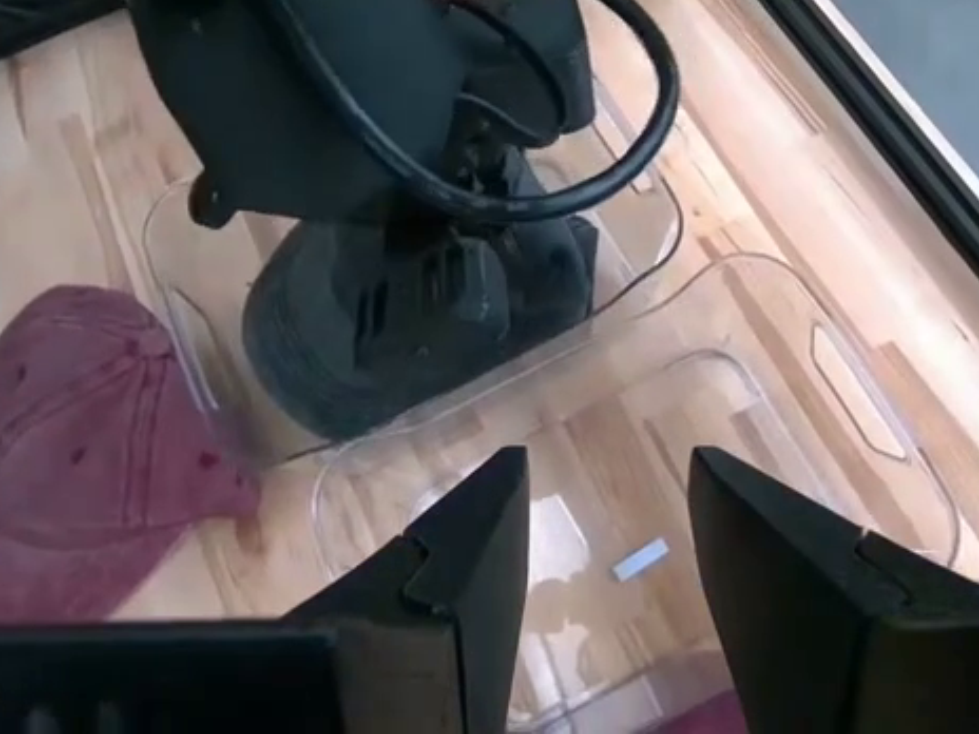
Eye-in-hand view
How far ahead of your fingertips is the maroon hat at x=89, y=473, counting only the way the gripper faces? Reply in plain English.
Something like 8.4 inches.
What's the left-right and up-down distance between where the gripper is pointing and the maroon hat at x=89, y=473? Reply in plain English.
10.1 inches left and 5.0 inches down should do it.
